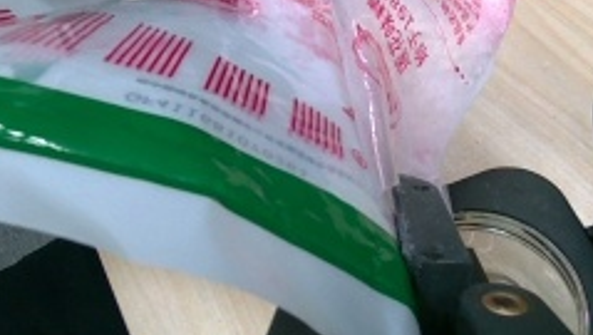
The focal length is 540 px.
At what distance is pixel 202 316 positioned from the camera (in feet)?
0.82

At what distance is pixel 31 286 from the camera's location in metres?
0.39

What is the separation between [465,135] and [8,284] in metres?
0.34

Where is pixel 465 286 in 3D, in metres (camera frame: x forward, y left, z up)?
(0.076, -0.025, -0.017)

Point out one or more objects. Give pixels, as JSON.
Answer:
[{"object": "small clear jar", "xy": [519, 259]}, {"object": "plastic bag", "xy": [184, 135]}]

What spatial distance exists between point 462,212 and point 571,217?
29 millimetres

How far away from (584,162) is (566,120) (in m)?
0.02

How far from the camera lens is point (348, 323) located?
69mm

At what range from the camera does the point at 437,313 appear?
76mm

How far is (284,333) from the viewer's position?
0.07 metres

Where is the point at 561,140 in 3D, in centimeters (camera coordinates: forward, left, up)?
(24.3, -12.4, 1.3)

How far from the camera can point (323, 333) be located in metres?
0.07

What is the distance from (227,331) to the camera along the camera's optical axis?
243 mm

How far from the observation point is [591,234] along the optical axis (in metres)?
0.14

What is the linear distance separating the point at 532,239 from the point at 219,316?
0.498 ft
